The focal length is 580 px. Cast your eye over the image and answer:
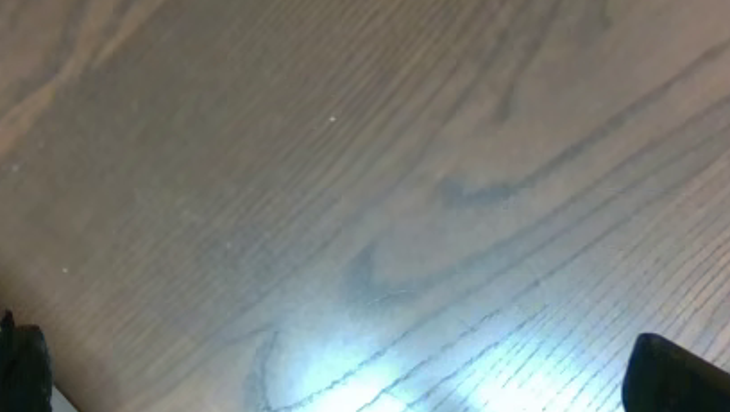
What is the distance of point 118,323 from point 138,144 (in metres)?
0.108

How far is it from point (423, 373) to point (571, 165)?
0.148 m

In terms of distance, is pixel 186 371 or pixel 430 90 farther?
pixel 186 371

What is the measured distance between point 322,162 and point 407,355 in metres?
0.124

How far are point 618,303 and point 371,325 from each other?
0.472ft

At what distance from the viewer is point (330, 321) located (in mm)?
346

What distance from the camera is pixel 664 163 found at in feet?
1.100

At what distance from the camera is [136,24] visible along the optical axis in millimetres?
315

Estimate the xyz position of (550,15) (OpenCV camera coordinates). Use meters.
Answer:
(0.103, -0.106, 0.320)

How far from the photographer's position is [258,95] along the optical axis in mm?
324

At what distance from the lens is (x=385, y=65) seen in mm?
323

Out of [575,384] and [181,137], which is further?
[575,384]

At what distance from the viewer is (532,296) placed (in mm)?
346

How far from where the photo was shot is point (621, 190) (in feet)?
1.107

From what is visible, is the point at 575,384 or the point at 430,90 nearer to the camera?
the point at 430,90

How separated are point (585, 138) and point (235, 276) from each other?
216 mm

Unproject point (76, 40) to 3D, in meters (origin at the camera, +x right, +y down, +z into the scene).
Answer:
(-0.165, -0.094, 0.316)

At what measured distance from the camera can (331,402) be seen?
354 millimetres

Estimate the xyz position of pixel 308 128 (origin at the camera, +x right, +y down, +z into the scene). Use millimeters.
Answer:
(-32, -44, 327)

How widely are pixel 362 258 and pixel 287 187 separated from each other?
6.0cm

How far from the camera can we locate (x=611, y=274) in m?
0.345
